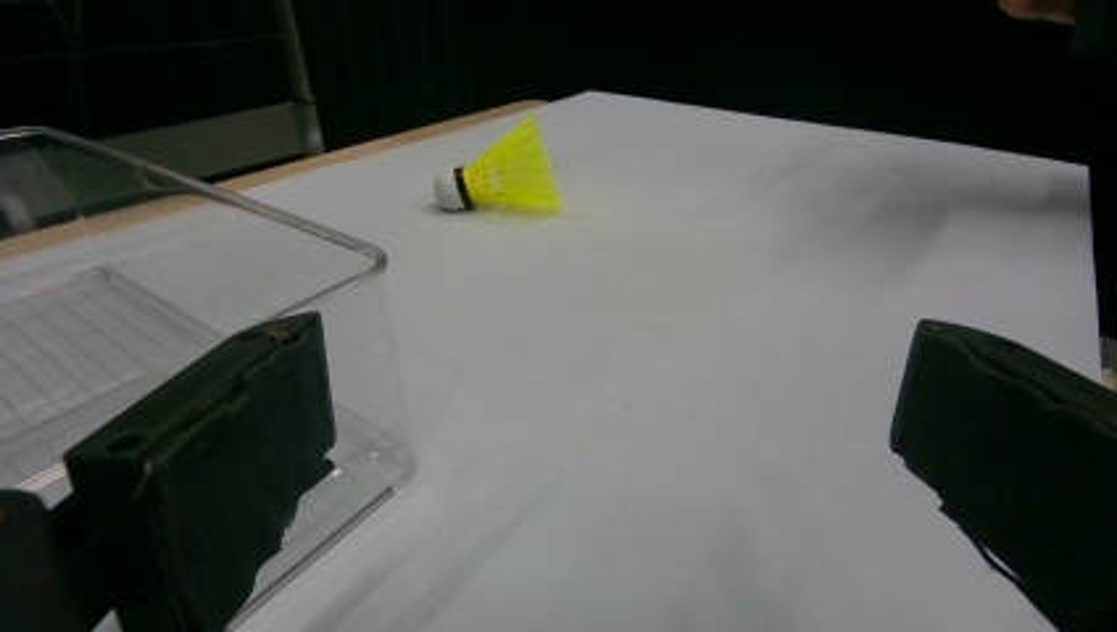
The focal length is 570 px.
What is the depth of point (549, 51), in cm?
95.8
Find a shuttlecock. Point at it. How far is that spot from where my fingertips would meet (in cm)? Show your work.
Where the fingertips would meet: pixel (607, 354), depth: about 11.4 cm
Shuttlecock: pixel (504, 172), depth: about 38.0 cm
Ahead = object depth - fingertip depth = 38.0 - 11.4 = 26.6 cm
Right of the fingertips: about -4.6 cm
Down from the fingertips: about -10.3 cm
Distance = sqrt(ahead^2 + right^2 + down^2) = sqrt(26.6^2 + (-4.6)^2 + (-10.3)^2) = 28.9 cm
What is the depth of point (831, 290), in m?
0.301
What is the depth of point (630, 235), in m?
0.358
